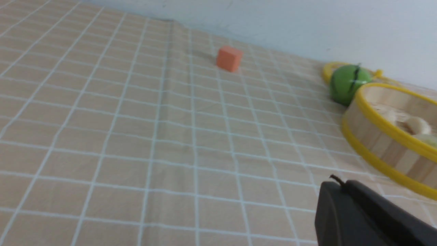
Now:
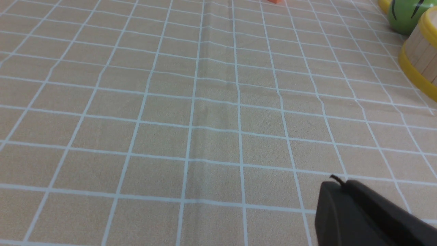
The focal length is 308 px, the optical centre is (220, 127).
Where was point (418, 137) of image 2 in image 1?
hidden
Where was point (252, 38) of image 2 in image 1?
[209, 103]
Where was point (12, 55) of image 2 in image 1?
out of view
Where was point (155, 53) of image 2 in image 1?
[113, 114]
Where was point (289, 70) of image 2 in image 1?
[243, 134]
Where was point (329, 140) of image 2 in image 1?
[281, 204]
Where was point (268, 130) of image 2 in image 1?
[224, 193]
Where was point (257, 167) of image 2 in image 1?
[212, 232]
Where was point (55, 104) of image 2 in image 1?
[4, 165]
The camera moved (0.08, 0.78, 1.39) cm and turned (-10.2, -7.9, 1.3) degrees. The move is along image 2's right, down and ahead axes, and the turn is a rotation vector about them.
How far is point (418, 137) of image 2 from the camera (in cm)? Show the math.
Same point in image 1: hidden, so can't triangulate
Depth by eye ≈ 35.6 cm
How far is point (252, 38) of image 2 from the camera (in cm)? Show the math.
Same point in image 1: (209, 103)
Lens distortion: small
Without the rotation = (209, 103) rotated by (10.2, 7.9, -1.3) degrees = (251, 46)
Disparity in y = 46 − 38 = 8 px, too small to triangulate
Depth by eye ≈ 45.5 cm
